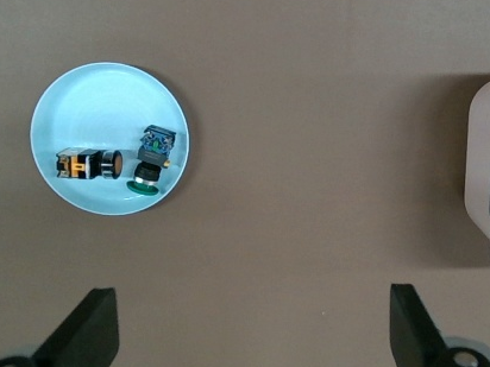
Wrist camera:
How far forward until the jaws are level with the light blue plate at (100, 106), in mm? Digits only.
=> 389
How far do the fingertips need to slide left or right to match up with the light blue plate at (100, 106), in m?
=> 0.212 to the left
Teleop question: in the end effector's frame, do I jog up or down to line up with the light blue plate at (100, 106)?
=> up
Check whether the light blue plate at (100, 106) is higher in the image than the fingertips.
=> yes
